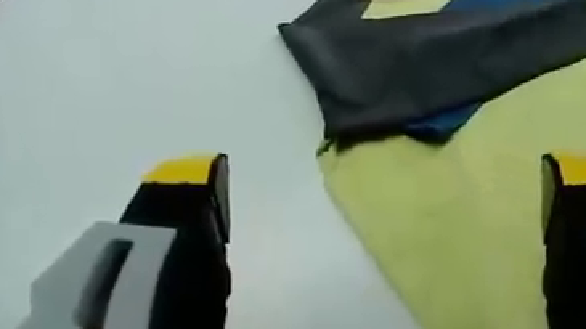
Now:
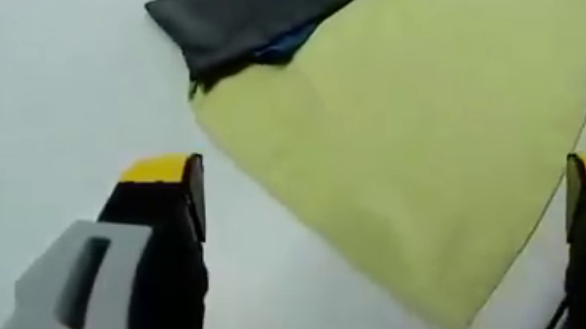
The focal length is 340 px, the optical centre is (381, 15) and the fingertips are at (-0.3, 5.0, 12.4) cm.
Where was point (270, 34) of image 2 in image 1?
[427, 106]
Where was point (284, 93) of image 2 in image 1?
[434, 182]
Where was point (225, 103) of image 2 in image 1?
[362, 174]
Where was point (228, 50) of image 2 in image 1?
[377, 113]
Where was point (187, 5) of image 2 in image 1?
[329, 41]
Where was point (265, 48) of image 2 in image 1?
[420, 123]
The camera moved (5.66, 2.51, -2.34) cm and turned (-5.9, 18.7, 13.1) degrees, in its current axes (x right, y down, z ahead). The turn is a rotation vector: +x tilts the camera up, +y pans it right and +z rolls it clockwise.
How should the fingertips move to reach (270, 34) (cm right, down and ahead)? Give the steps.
Same point in image 1: (427, 106)
Lens distortion: too large to triangulate
Depth ≈ 26.4 cm
Right of the camera ≈ -8.9 cm
Down from the camera ≈ 1.6 cm
From the fingertips = (right, down, depth) - fingertips = (-8.9, 1.6, 26.4) - (-0.3, 5.0, 12.4) = (-8.6, -3.4, 14.0) cm
If I closed now, would that point be between the fingertips? no
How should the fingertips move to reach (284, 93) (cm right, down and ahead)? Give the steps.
Same point in image 1: (434, 182)
Lens distortion: too large to triangulate
Depth ≈ 22.6 cm
Right of the camera ≈ -6.7 cm
Down from the camera ≈ 5.5 cm
From the fingertips = (right, down, depth) - fingertips = (-6.7, 5.5, 22.6) - (-0.3, 5.0, 12.4) = (-6.4, 0.5, 10.2) cm
If I closed now, would that point be between the fingertips? no
